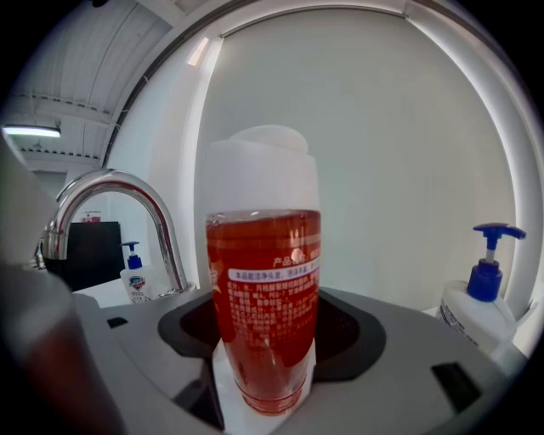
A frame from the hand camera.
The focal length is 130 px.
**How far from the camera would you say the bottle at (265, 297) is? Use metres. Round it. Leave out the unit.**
0.05

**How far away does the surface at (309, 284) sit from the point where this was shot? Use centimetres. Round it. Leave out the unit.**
6

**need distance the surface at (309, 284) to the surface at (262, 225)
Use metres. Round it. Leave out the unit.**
0.04

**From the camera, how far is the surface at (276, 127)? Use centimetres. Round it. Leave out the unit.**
30

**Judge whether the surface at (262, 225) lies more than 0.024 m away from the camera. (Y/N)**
Y.

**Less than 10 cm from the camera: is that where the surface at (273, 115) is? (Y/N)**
N.

